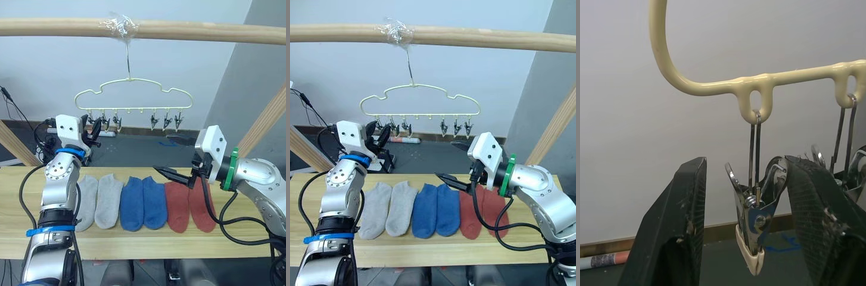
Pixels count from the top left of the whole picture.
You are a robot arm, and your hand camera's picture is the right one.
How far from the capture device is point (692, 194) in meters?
0.072

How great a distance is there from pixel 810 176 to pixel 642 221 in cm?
5.4

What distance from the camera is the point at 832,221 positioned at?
0.062 m

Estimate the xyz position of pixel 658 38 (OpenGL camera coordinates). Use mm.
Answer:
(-26, 41, -92)

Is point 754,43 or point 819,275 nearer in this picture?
point 819,275

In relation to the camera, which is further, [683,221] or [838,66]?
[838,66]

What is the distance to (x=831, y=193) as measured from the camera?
0.069 meters

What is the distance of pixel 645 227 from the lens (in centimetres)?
6.4

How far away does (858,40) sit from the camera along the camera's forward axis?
1.976ft

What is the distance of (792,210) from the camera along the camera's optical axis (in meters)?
0.096

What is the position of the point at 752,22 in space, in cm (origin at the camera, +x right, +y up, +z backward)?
(7.0, 29.4, -56.5)

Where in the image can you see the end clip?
(755, 239)

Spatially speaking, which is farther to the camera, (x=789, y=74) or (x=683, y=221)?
(x=789, y=74)

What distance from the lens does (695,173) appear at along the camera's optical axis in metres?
0.080

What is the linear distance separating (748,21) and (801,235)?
583 mm

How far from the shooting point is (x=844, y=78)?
0.135 metres
